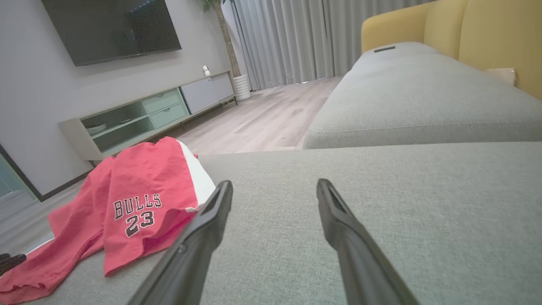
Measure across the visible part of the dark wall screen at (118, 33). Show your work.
Physical size ≈ 119.6 cm
Endpoints: (57, 33), (175, 33)
Size in pixels = 175 - 57 = 118 px
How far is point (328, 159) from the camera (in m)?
0.340
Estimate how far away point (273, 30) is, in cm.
343.6
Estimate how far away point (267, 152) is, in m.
0.451
